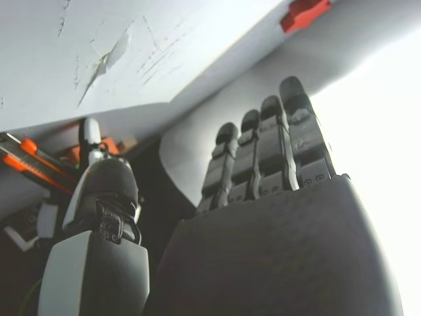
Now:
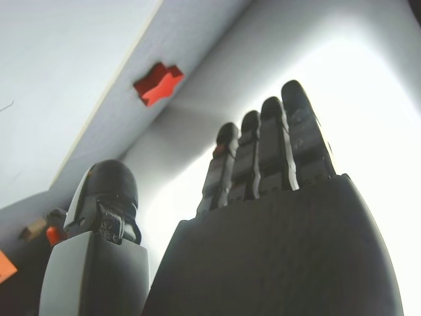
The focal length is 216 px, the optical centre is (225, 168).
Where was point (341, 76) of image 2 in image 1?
out of view
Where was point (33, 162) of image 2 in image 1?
[191, 59]
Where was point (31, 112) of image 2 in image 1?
out of view
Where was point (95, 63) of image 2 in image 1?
out of view
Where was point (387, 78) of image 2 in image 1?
out of view
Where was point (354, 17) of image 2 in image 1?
out of view
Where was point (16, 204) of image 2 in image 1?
[144, 107]
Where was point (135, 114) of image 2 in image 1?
[261, 43]
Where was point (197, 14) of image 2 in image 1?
out of view
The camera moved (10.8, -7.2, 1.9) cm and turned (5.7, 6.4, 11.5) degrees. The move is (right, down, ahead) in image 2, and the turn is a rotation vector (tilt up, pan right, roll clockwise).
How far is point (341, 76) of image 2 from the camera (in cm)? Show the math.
Match in image 1: out of view, so can't triangulate
Depth by eye ≈ 26.8 cm
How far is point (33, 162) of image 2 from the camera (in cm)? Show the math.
Match in image 1: (191, 59)
Lens distortion: small
With the camera's turn undone = (191, 59) rotated by (-5.7, -6.4, -11.5) degrees = (149, 93)
Parallax in x = 149 − 33 = 116 px
Pixels from centre = 149 − 225 = -76 px
Depth = (focal length × move right − pixels from centre × move ahead) / parallax = (216 × 10.8 − (-76) × 1.9) / 116 = (2332.8 − (-144.4)) / 116 = 2477.2 / 116 = 21.4 cm
